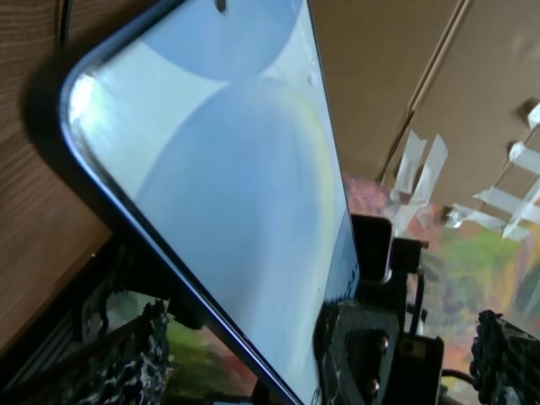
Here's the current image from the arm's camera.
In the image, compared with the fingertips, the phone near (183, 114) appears higher.
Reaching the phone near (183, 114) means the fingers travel 24 millimeters to the left, 58 millimeters up and 7 millimeters back.
